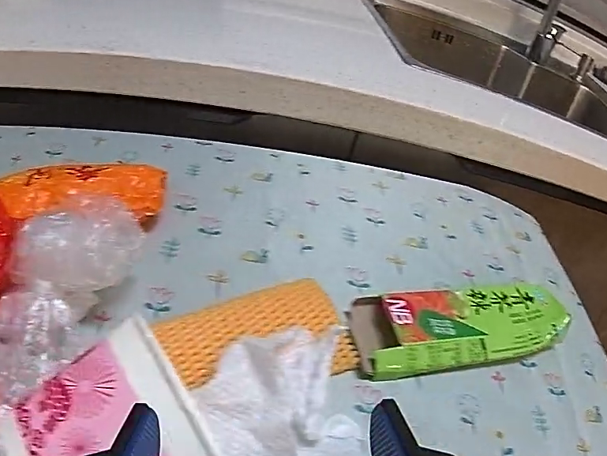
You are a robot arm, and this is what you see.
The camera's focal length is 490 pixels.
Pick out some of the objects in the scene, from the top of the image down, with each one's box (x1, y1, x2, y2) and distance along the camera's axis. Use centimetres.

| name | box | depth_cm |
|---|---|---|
| yellow sponge cloth | [151, 278, 358, 390] | 25.2 |
| green cardboard box | [348, 283, 571, 380] | 28.4 |

